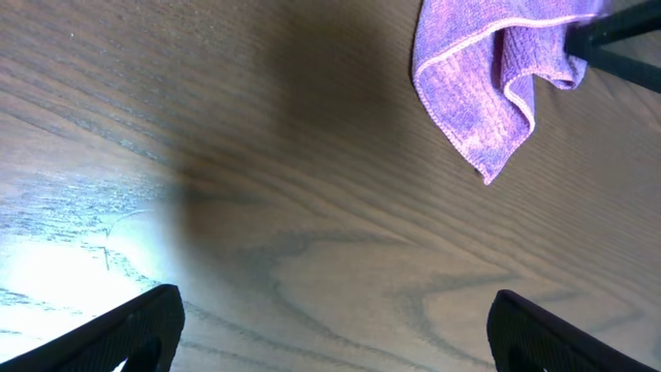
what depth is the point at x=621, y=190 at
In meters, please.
From where the picture was taken, the point at x=621, y=190 is about 0.318m away.
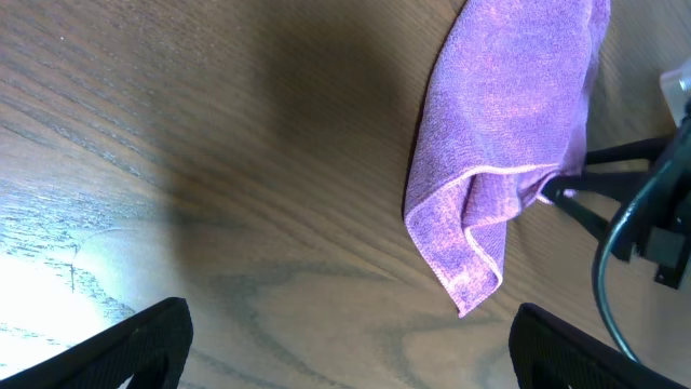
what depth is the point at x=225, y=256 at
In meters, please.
From where the picture was taken, the point at x=225, y=256 is about 0.183m away.
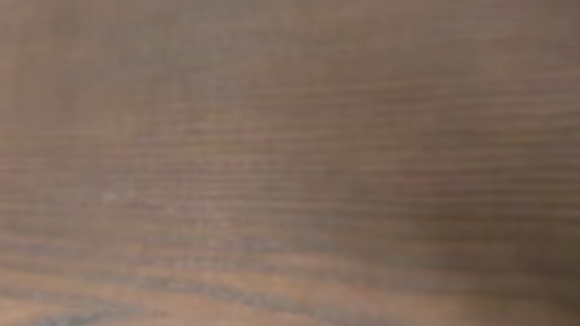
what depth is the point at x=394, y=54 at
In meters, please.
From where the picture was taken, the point at x=394, y=54 is about 0.319m away.
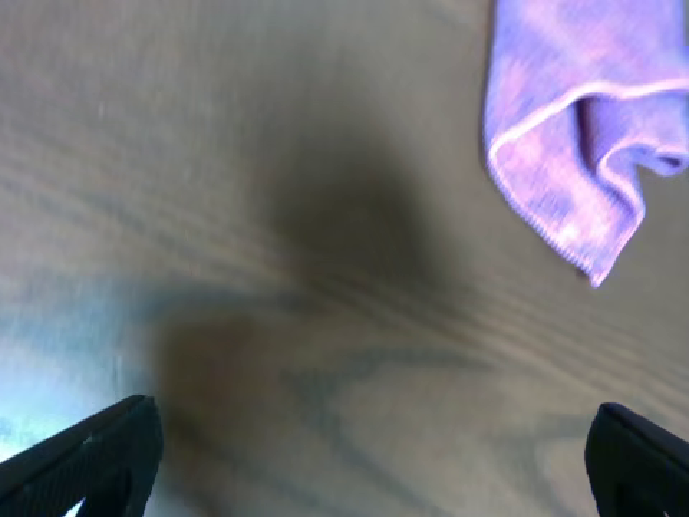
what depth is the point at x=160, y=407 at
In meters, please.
From where the picture was taken, the point at x=160, y=407 is about 0.175m away.
